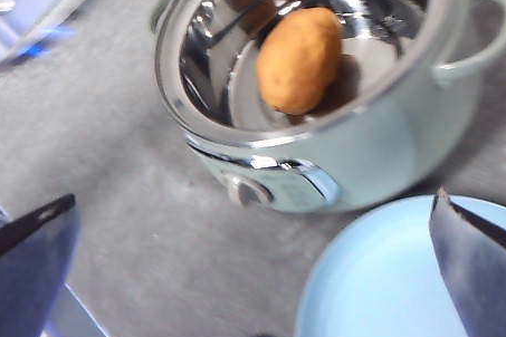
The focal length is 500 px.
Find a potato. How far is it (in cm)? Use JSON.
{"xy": [298, 60], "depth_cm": 38.6}
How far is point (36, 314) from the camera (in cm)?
10.6
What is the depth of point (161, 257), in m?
0.47
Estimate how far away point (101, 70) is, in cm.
67.0
